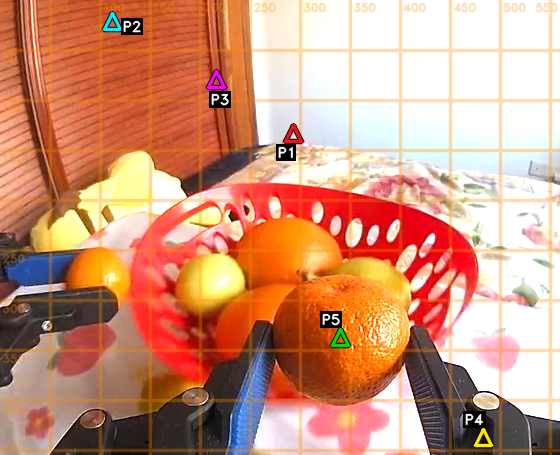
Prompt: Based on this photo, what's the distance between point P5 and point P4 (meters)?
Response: My estimate is 0.05 m.

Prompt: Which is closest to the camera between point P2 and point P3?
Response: Going with point P2.

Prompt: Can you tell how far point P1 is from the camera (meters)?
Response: Looks like 2.35 m.

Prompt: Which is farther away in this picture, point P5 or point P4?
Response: Looks like point P5.

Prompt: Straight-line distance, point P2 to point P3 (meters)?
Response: 0.50 m

